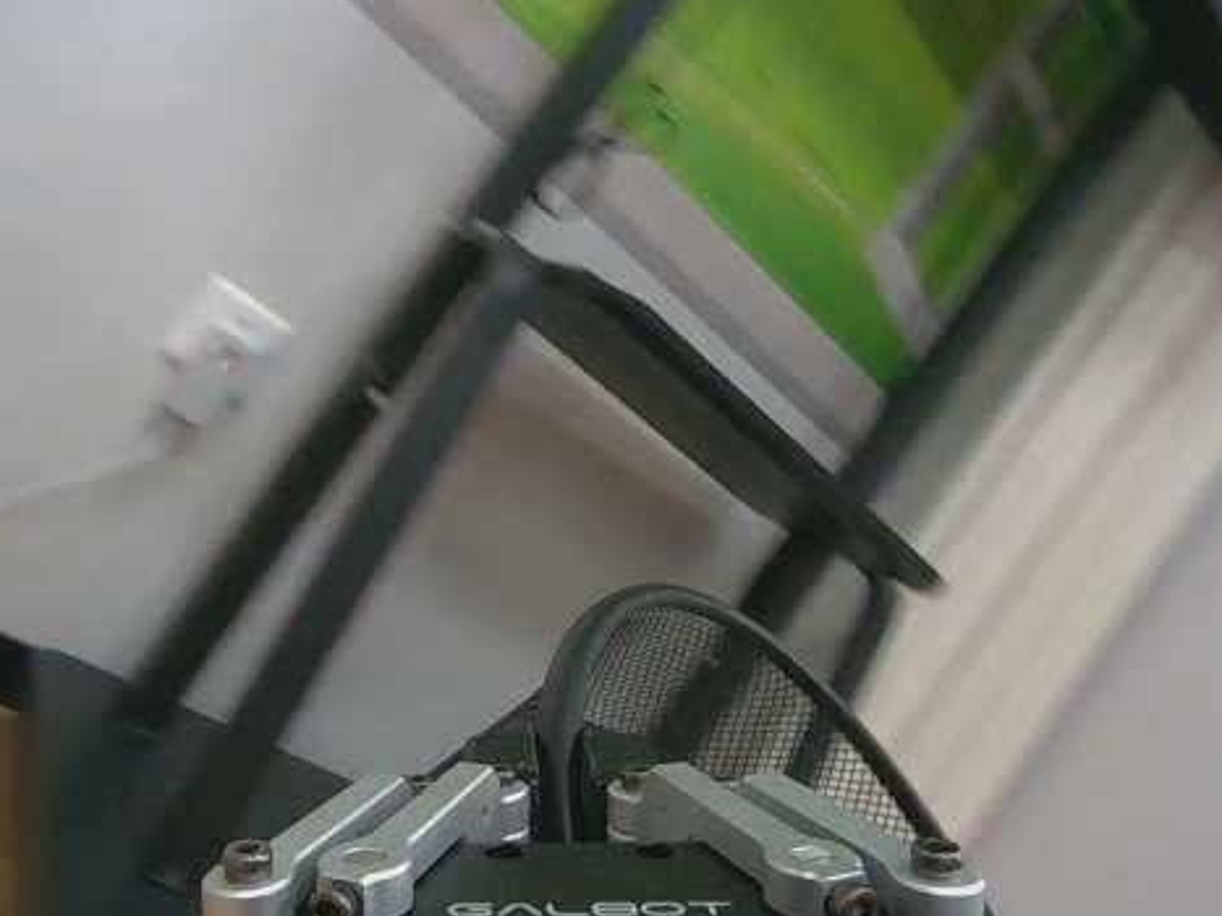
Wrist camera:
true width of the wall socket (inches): 3.5
